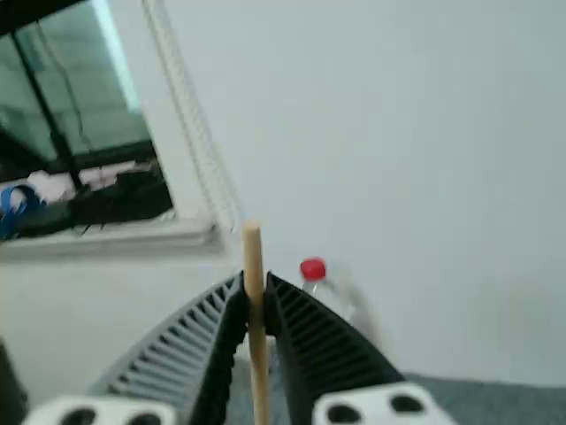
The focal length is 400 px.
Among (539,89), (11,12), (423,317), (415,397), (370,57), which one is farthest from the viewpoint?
(11,12)

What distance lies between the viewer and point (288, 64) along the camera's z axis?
1.706 feet

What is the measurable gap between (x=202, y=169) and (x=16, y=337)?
0.69 metres

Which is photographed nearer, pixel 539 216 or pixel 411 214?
pixel 539 216

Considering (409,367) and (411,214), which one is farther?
(409,367)

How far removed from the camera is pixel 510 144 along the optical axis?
1.478 ft

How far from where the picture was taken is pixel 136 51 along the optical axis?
589 millimetres

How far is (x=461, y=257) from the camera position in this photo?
520mm

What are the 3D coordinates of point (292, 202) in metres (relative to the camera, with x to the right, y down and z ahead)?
(0.015, -0.016, 0.587)

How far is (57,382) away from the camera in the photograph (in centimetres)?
92.3

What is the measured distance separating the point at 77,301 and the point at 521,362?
774 mm

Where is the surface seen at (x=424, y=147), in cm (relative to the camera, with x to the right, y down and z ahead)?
(17.4, -8.0, 49.0)

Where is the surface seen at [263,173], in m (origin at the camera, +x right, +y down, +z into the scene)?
(-0.028, -0.059, 0.589)

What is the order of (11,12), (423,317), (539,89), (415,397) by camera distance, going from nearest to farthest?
(415,397) → (539,89) → (423,317) → (11,12)

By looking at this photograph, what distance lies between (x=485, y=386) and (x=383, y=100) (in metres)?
0.42

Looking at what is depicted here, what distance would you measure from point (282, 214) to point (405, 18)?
30.1cm

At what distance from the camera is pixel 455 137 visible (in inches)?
18.59

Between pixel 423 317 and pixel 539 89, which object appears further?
pixel 423 317

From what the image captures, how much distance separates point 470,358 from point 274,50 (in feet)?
1.64

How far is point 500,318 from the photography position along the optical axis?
0.53 m

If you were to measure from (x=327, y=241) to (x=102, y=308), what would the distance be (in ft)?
1.57

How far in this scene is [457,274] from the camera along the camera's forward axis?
530 mm

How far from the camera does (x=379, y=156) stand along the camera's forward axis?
1.690 feet
